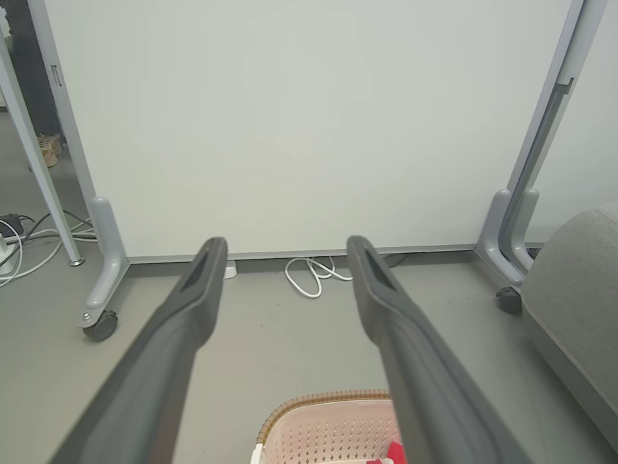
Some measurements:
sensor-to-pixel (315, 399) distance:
42.5 centimeters
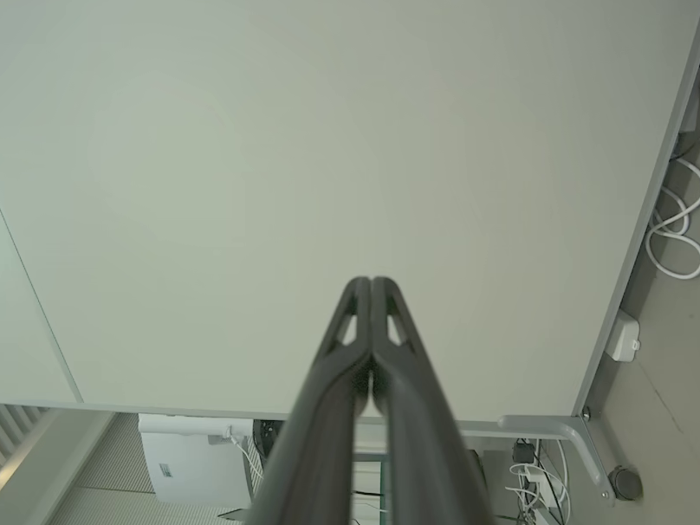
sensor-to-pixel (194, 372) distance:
96.1 centimeters
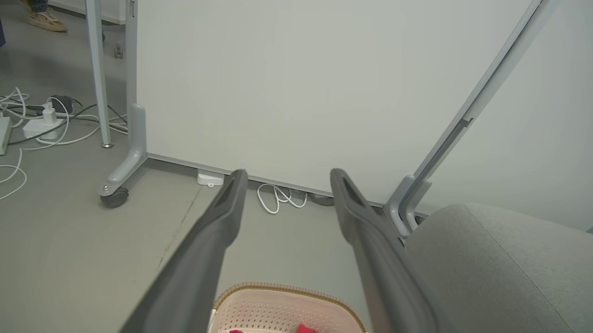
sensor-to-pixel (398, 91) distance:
67.8 centimeters
